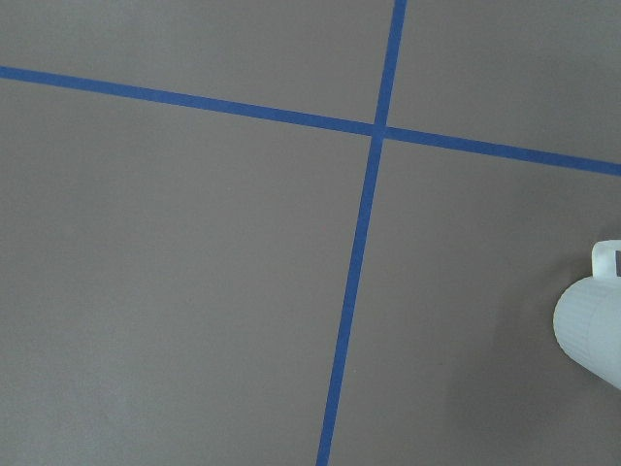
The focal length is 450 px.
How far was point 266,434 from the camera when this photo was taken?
38.2cm

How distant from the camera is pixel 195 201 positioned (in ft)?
1.243

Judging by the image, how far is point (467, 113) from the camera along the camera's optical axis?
0.368 meters

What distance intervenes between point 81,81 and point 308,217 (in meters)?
0.224

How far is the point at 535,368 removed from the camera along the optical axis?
0.372 meters

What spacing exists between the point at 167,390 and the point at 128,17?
31.6 centimetres

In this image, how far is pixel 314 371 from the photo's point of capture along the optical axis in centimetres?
37.9

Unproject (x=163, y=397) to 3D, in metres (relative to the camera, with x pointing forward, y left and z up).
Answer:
(0.384, 0.126, -0.138)

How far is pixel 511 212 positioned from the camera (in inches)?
14.53

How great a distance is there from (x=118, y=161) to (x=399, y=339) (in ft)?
0.913

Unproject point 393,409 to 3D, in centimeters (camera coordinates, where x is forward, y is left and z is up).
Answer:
(37.8, -6.9, -14.5)

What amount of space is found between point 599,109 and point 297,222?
0.262 metres

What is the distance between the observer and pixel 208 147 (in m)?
0.377

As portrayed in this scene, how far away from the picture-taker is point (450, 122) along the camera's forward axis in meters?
0.369

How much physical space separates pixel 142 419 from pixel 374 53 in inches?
14.34

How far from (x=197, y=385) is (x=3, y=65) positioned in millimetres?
319

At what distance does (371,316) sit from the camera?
1.233ft

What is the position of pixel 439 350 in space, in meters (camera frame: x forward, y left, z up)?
(0.375, -0.106, -0.096)
